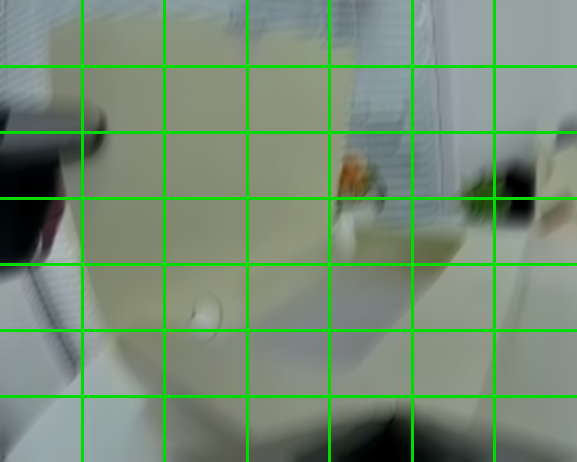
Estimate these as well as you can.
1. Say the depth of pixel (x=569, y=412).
Approximately 12.2 centimetres
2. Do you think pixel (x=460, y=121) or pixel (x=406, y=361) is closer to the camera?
Pixel (x=406, y=361)
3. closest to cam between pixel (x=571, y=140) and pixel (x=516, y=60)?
Pixel (x=571, y=140)
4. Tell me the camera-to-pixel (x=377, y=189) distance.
Approximately 51.0 centimetres
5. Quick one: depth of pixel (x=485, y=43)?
Approximately 51.0 centimetres
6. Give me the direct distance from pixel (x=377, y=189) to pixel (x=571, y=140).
Approximately 32.1 centimetres
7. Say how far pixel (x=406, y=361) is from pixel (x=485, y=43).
Approximately 66.5 centimetres
